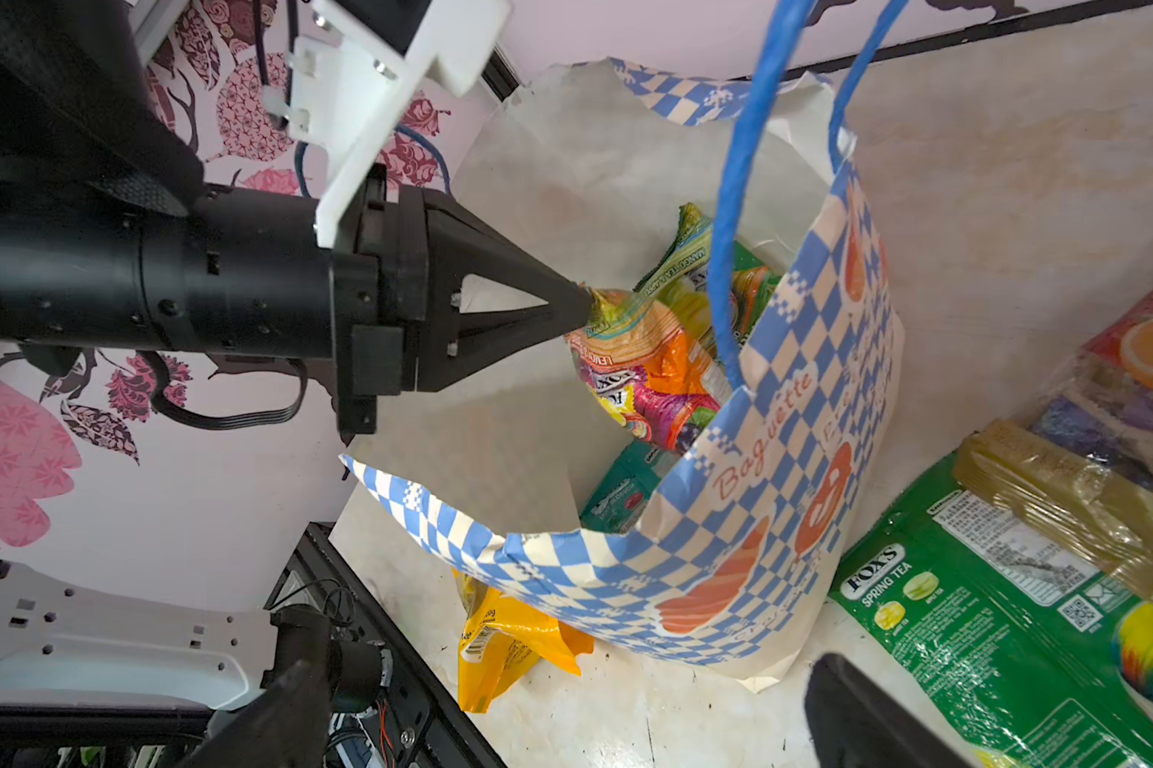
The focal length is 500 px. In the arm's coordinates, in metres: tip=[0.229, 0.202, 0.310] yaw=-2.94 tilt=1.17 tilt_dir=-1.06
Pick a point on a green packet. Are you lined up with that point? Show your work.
Green packet: at (1131, 729)
Where the gripper would land if it went straight down: (857, 750)
Offset right in the image ≈ 0.118 m
Offset up in the image ≈ 0.005 m
Image right, in the arm's axes = (cos(yaw), sin(yaw)) = (cos(-2.94), sin(-2.94)) = (-0.980, -0.200)
Image up, in the arm's axes = (-sin(yaw), cos(yaw)) = (0.200, -0.980)
Move = offset right × image right + offset up × image up = 0.118 × (-0.980, -0.200) + 0.005 × (0.200, -0.980) = (-0.115, -0.028) m
Target = tip + move = (0.229, 0.202) + (-0.115, -0.028) = (0.114, 0.174) m
Length of the move = √((-0.115)² + (-0.028)²) = 0.118 m
Lined up (within 0.02 m)? 0.118 ≥ 0.02, so no
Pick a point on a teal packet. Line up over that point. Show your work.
Teal packet: at (618, 502)
Where the gripper would land if it went straight down: (857, 750)
Offset right in the image ≈ -0.135 m
Offset up in the image ≈ 0.170 m
Image right, in the arm's axes = (cos(yaw), sin(yaw)) = (cos(-2.94), sin(-2.94)) = (-0.980, -0.200)
Image up, in the arm's axes = (-sin(yaw), cos(yaw)) = (0.200, -0.980)
Move = offset right × image right + offset up × image up = -0.135 × (-0.980, -0.200) + 0.170 × (0.200, -0.980) = (0.166, -0.140) m
Target = tip + move = (0.229, 0.202) + (0.166, -0.140) = (0.395, 0.062) m
Length of the move = √(0.166² + (-0.140)²) = 0.217 m
Lined up before moving (within 0.02 m)? 0.217 ≥ 0.02, so no
